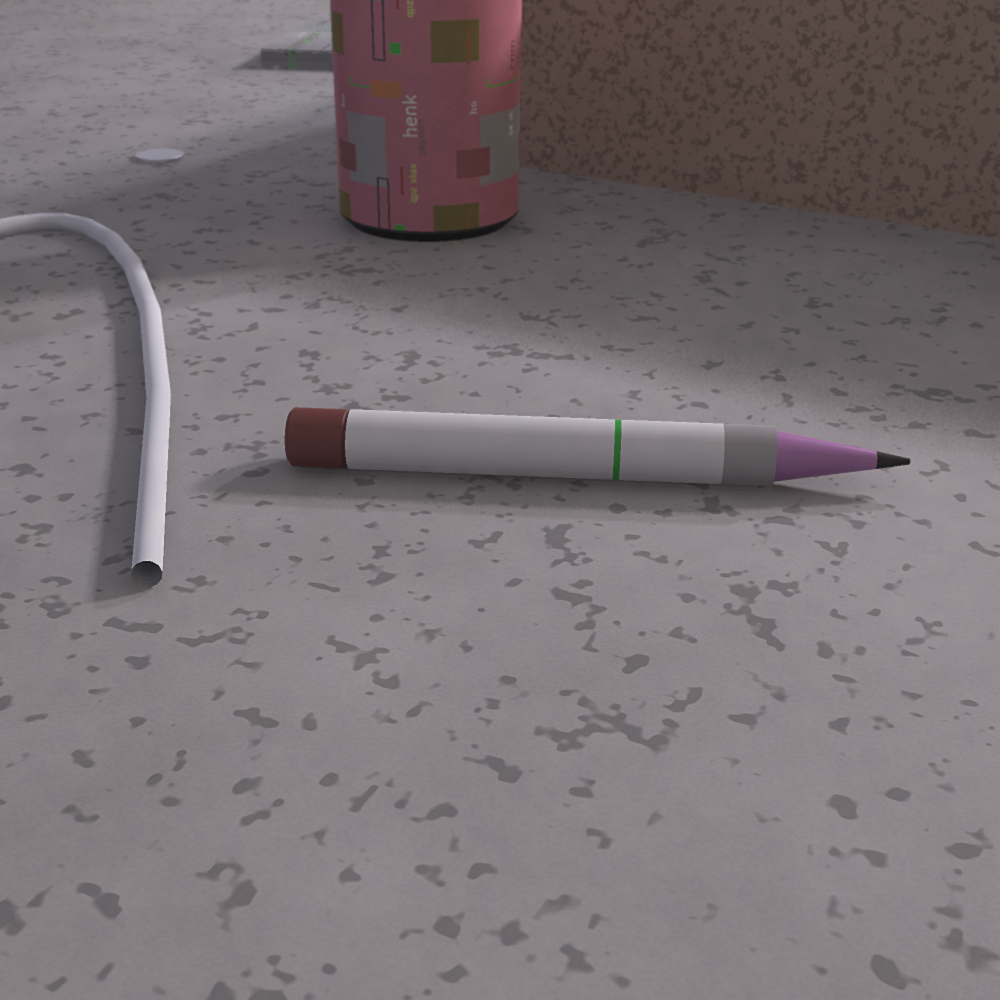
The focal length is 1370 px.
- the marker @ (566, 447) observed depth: 306 mm
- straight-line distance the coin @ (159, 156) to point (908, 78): 308 mm
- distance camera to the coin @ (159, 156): 586 mm
